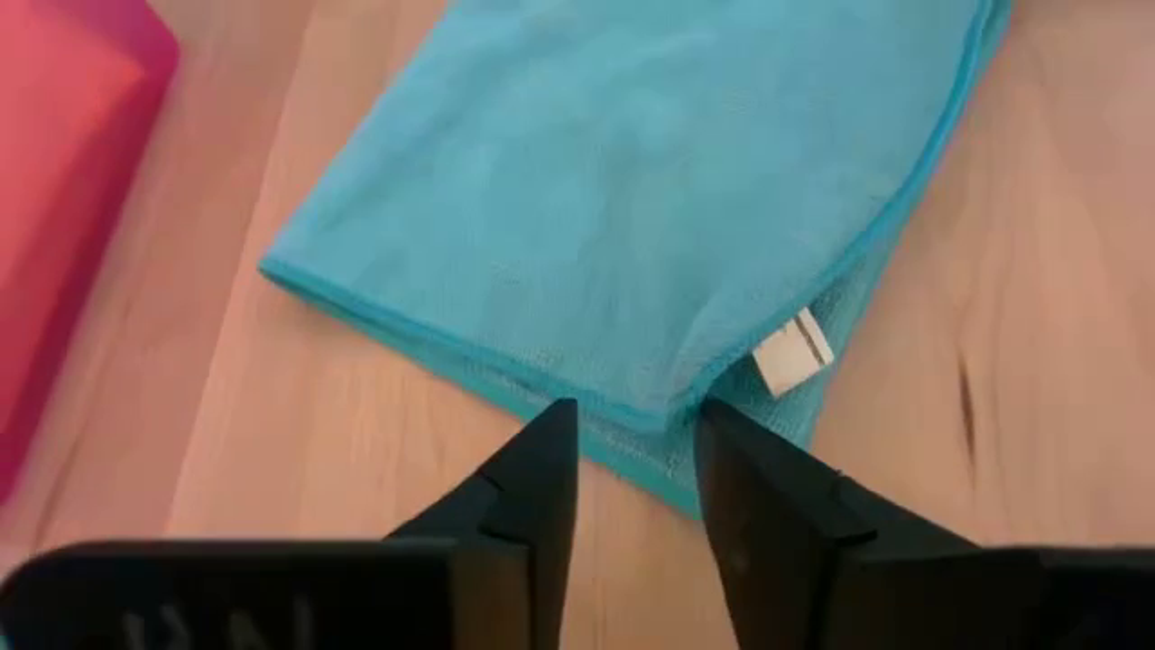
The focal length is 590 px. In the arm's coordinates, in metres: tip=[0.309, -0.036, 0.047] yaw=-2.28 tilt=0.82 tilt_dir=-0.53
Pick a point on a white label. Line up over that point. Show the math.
White label: pixel (791, 354)
Going straight down, the gripper lands at: (659, 487)
Gap right in the image: about 0.037 m
Gap up in the image: about 0.031 m
Image right, in the arm's axes = (cos(yaw), sin(yaw)) = (cos(-2.28), sin(-2.28)) = (-0.651, -0.759)
Image up, in the arm's axes = (-sin(yaw), cos(yaw)) = (0.759, -0.651)
Move = gap right * image right + gap up * image up = 0.037 * (-0.651, -0.759) + 0.031 * (0.759, -0.651) = (-0.001, -0.048) m
Goal = tip + move = (0.309, -0.036) + (-0.001, -0.048) = (0.308, -0.084) m
Distance to move = sqrt((-0.001)^2 + (-0.048)^2) = 0.048 m
Already lined up (within 0.02 m)? 0.048 >= 0.02, so no
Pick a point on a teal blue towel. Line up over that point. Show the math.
Teal blue towel: pixel (627, 174)
Going straight down, the gripper lands at: (659, 487)
Gap right in the image: about -0.004 m
Gap up in the image: about 0.101 m
Image right, in the arm's axes = (cos(yaw), sin(yaw)) = (cos(-2.28), sin(-2.28)) = (-0.651, -0.759)
Image up, in the arm's axes = (-sin(yaw), cos(yaw)) = (0.759, -0.651)
Move = gap right * image right + gap up * image up = -0.004 * (-0.651, -0.759) + 0.101 * (0.759, -0.651) = (0.079, -0.063) m
Goal = tip + move = (0.309, -0.036) + (0.079, -0.063) = (0.388, -0.099) m
Distance to move = sqrt(0.079^2 + (-0.063)^2) = 0.101 m
Already lined up (within 0.02 m)? 0.101 >= 0.02, so no
